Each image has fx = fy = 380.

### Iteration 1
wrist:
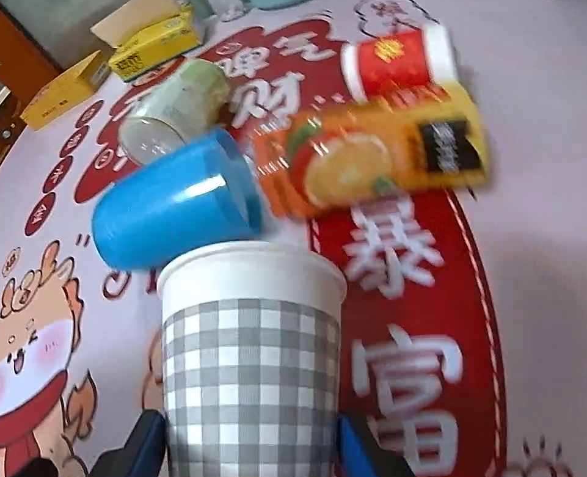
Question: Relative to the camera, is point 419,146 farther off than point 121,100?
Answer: No

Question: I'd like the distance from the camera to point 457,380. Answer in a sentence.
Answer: That's 0.154 m.

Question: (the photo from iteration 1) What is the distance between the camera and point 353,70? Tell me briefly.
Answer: Estimated at 0.241 m.

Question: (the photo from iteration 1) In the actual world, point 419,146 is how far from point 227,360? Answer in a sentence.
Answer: It comes to 0.140 m.


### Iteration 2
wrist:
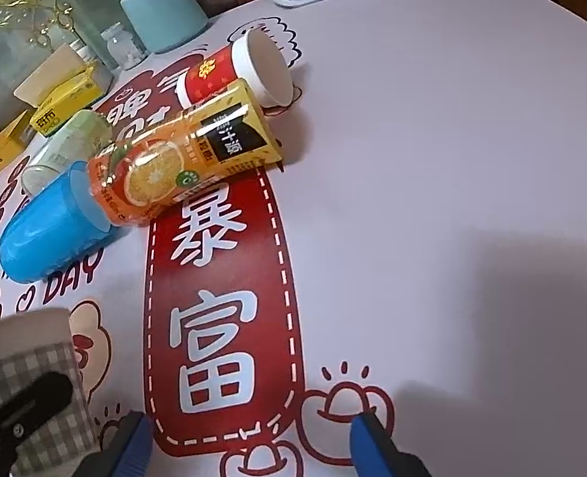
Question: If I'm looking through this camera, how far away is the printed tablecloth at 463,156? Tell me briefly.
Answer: Depth: 0.214 m.

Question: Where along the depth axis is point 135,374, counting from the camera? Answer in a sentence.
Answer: The depth is 0.189 m.

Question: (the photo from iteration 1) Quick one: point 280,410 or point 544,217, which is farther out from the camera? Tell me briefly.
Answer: Farther: point 544,217

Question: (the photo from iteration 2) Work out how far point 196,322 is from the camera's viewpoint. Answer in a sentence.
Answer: I'd estimate 0.198 m.

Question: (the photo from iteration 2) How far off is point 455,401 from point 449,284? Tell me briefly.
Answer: Approximately 0.056 m.

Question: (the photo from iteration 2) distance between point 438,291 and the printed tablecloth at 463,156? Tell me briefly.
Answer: 0.098 m

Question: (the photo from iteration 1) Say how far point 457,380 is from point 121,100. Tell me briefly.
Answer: Close to 0.518 m.

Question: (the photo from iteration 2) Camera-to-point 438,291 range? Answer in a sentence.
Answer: Its depth is about 0.167 m.

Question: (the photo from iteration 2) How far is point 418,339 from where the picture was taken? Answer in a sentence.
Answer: That's 0.156 m.

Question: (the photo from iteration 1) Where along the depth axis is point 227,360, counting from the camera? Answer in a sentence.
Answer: I'd estimate 0.097 m.

